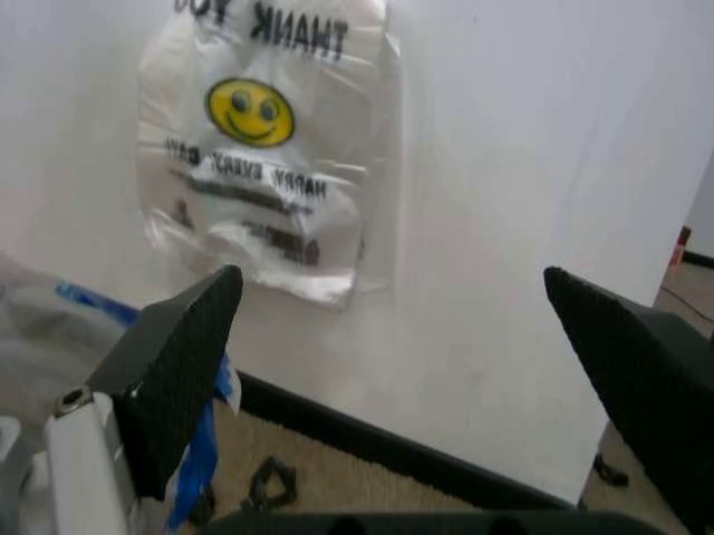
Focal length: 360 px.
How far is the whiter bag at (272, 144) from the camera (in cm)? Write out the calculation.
True span ≈ 31.5 cm
Edge pixels: (140, 131), (373, 154)
Span in pixels = sqrt((373 - 140)^2 + (154 - 131)^2) = 234 px
Distance from the camera = focal length * true span / span in pixels = 360 * 31.5 / 234 = 48.5 cm
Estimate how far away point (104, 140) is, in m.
0.565
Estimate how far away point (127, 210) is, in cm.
58.4
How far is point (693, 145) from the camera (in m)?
0.379
